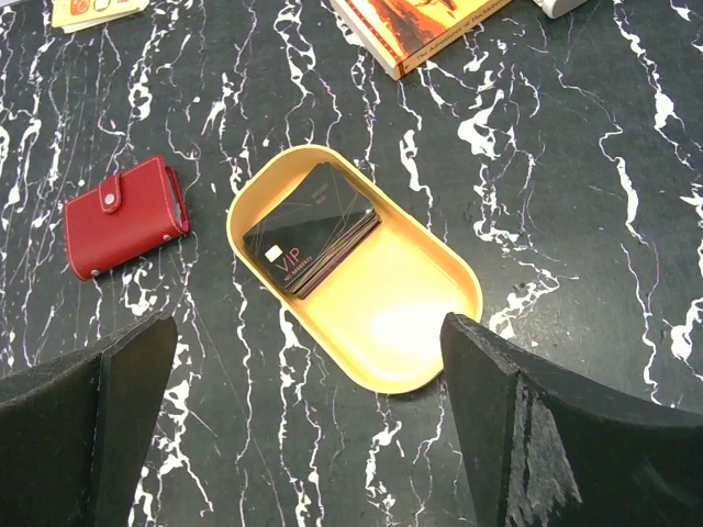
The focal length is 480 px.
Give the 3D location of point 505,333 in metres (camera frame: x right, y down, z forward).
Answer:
(0.103, 0.047, 0.324)

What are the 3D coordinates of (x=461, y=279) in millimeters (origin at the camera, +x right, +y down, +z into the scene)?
(71, 10, 311)

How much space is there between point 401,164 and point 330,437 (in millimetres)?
210

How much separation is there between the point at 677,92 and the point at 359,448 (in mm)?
332

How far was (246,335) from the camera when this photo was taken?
1.190 ft

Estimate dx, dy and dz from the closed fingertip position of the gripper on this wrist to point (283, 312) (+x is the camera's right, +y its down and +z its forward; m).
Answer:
(-0.037, 0.018, 0.213)

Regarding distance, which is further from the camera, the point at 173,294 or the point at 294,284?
the point at 173,294

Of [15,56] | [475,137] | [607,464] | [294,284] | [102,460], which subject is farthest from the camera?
[15,56]

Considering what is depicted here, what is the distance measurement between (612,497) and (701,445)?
20 mm

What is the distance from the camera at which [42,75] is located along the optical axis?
49.2 centimetres

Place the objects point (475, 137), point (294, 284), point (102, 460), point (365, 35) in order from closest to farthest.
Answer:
point (102, 460)
point (294, 284)
point (475, 137)
point (365, 35)

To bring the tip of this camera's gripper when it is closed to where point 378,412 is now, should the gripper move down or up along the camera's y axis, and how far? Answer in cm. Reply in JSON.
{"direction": "down", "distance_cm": 8.3}

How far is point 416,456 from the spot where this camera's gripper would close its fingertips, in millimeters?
206

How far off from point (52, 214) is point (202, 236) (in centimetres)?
16.7

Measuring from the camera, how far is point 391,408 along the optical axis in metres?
0.326

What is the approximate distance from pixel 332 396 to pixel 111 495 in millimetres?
243

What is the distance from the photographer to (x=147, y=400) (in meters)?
0.122

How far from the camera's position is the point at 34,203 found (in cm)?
44.6

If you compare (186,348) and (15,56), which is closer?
(186,348)

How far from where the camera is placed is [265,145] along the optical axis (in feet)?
1.330

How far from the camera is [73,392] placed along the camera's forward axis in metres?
0.086

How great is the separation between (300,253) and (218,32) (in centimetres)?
26.1

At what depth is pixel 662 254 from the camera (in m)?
0.316

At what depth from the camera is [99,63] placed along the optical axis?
0.477 m

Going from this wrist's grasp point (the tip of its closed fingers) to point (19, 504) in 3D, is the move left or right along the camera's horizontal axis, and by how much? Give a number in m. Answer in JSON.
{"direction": "left", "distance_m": 0.037}

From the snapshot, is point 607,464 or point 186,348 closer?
point 607,464

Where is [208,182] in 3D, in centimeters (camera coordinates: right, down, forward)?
(-12.5, -7.0, 40.8)
